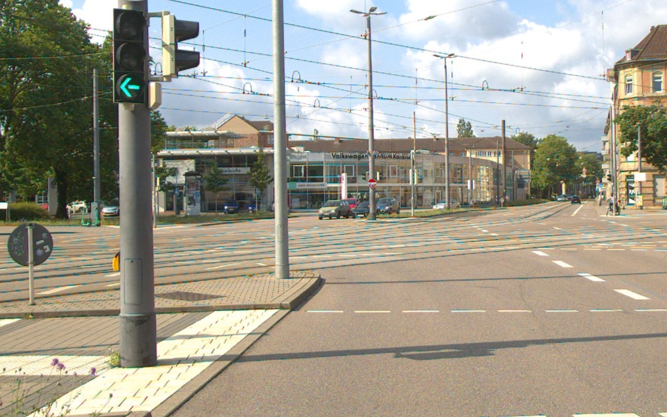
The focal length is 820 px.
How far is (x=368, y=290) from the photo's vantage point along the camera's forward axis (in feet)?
47.3

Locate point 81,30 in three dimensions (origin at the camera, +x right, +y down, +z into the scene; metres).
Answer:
(-24.46, -16.49, 81.74)

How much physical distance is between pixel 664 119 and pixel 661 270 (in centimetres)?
6465

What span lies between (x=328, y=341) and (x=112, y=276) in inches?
397

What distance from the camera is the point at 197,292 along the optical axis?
1329cm

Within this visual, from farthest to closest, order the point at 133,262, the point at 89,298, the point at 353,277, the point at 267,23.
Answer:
the point at 133,262 > the point at 267,23 > the point at 353,277 > the point at 89,298

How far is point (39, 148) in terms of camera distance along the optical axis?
6731 centimetres

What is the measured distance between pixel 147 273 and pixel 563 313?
33.5ft

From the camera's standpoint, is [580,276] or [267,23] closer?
[580,276]

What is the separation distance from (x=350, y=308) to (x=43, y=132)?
6250cm

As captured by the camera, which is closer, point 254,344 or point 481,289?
point 254,344

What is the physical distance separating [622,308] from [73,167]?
71780mm

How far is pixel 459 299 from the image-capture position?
1313cm

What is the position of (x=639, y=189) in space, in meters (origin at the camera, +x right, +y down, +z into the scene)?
(28.51, -1.67, 74.71)

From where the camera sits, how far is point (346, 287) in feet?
48.3

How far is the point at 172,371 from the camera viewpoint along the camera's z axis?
758 centimetres

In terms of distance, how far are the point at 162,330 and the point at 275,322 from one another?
4.54 feet

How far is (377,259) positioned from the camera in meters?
20.9

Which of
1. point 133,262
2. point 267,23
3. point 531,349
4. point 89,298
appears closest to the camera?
point 531,349

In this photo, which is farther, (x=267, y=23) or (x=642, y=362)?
(x=267, y=23)

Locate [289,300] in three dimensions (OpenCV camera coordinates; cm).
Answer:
(-63, 126, 1199)

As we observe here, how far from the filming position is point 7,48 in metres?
65.1

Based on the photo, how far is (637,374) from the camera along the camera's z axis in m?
7.32
